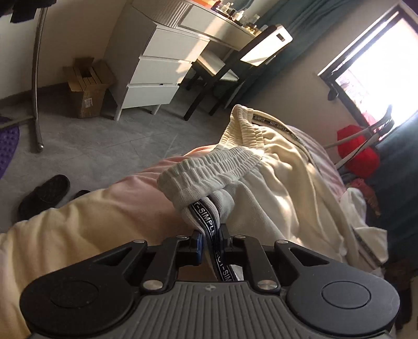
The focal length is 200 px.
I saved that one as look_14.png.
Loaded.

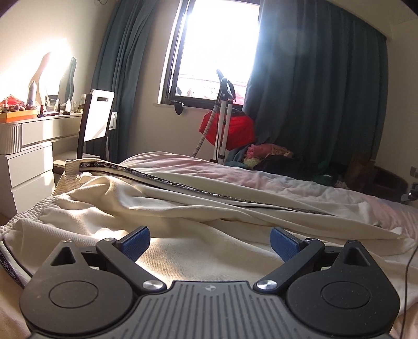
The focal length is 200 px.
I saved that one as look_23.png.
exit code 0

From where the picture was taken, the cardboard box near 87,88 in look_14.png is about 73.8 cm away.
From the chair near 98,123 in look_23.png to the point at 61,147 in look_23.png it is 44.7 cm.
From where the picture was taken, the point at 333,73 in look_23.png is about 138.5 cm away.
